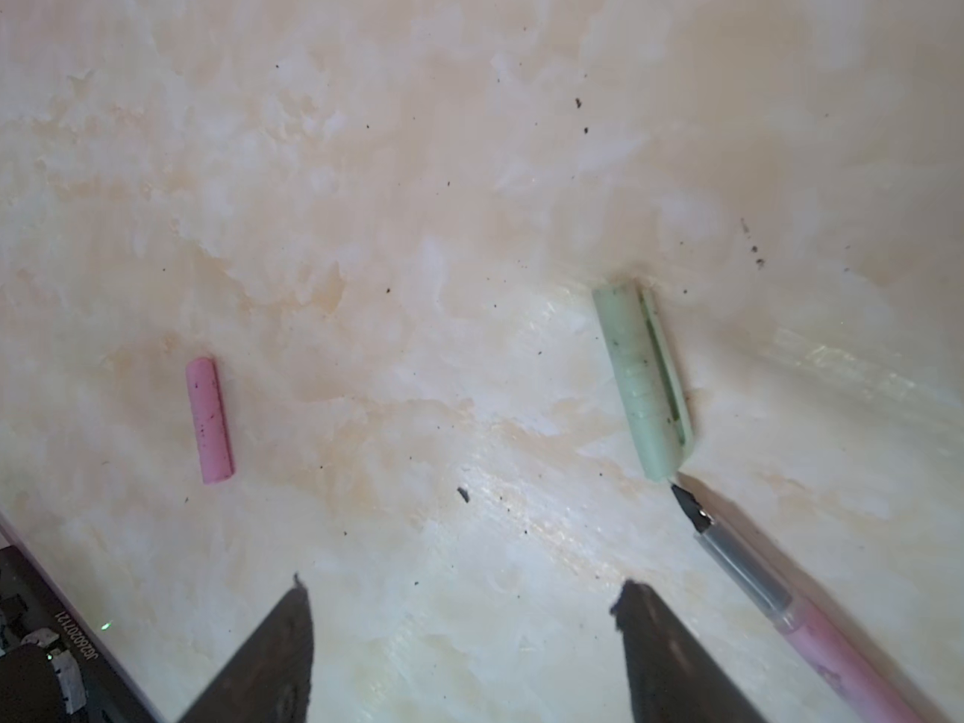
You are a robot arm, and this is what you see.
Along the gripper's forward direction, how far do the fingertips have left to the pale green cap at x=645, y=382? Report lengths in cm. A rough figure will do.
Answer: 7 centimetres.
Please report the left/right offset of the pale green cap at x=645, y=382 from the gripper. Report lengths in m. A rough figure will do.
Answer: Right 0.06 metres.
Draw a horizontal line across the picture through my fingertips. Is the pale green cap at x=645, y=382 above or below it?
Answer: Above.
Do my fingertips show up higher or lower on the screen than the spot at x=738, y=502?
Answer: Lower.
